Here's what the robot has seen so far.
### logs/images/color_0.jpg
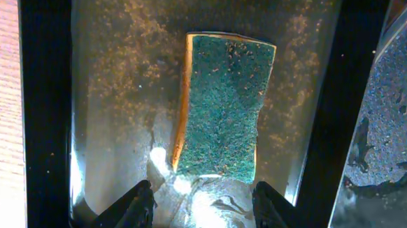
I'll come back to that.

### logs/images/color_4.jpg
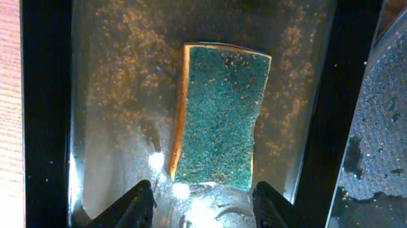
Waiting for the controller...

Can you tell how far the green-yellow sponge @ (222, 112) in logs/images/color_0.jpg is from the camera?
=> 5.3 in.
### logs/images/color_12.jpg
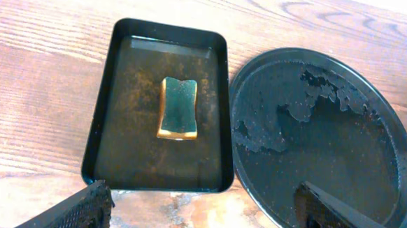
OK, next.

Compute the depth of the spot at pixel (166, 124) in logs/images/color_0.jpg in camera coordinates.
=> 6.5 in.
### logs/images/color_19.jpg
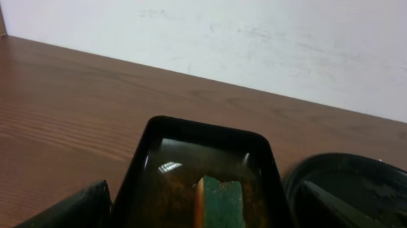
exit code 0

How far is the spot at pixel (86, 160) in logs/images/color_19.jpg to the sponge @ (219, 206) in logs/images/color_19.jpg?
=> 7.3 in.
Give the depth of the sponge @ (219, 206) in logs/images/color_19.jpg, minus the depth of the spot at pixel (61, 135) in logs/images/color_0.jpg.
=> 3.7 in.
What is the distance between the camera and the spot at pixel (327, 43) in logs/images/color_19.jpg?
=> 21.3 in.
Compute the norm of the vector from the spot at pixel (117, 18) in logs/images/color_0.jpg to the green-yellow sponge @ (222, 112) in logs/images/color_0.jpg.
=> 3.7 in.
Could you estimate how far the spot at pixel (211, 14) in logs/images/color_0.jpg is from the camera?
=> 5.9 in.
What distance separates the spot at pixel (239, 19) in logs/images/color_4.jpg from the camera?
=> 6.0 in.
